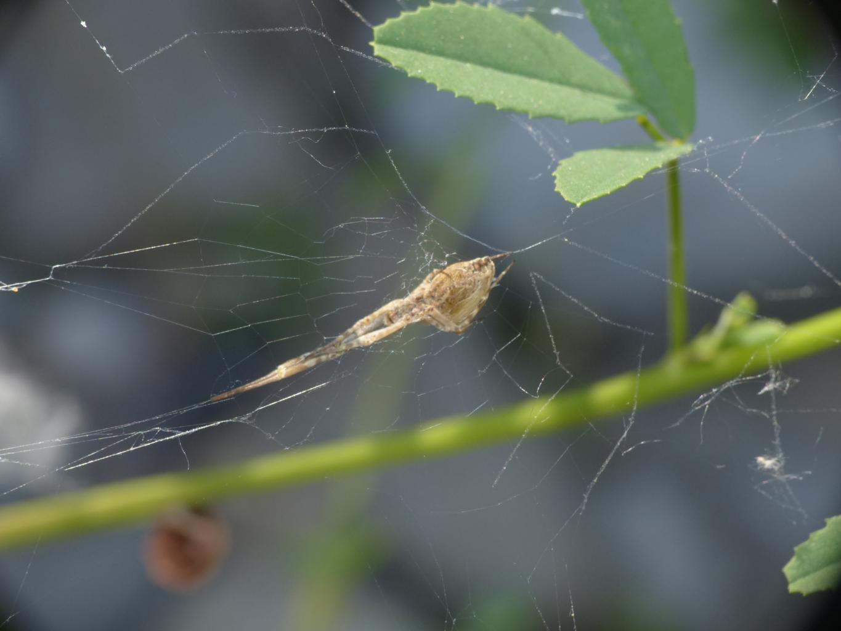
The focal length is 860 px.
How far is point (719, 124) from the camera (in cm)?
5.3
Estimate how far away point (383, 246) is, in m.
0.047
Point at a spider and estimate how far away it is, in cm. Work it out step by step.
Location: (419, 305)
Edge pixels: (210, 398), (511, 267)
Size in the image = √((511 − 210)² + (398 − 267)²) = 328 px
Real size ≈ 1.4 cm
Distance from the camera = focal length × real size / size in the image = 860 × 1.4 / 328 = 3.7 cm
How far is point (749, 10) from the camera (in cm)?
5.1
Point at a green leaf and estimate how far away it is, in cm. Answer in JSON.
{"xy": [610, 169], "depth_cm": 2.9}
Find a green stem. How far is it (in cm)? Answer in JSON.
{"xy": [674, 249], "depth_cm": 3.3}
